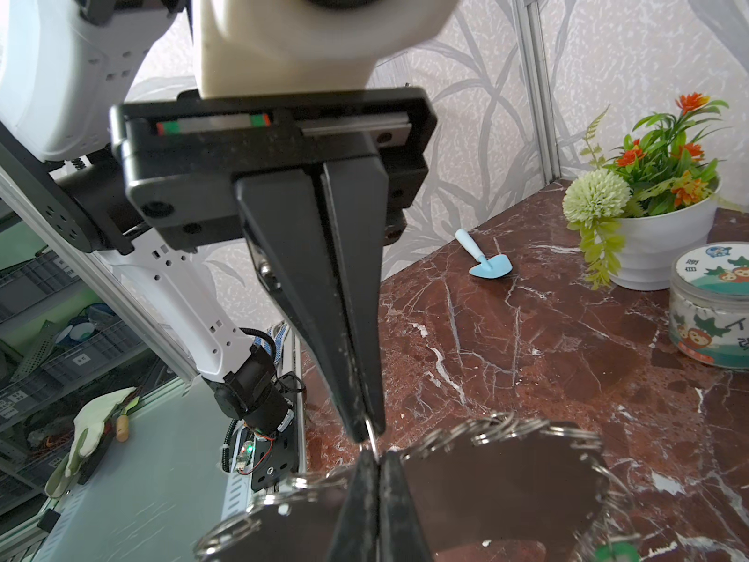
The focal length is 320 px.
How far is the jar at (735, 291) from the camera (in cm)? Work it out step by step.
Real size: about 11.7 cm
Edge pixels: (725, 368), (743, 242)
Size in pixels = sqrt((743 - 725)^2 + (368 - 242)^2) = 127 px
Depth = focal length * real size / size in pixels = 320 * 11.7 / 127 = 29.5 cm
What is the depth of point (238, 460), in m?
0.486
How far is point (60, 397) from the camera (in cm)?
187.2
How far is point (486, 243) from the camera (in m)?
0.677
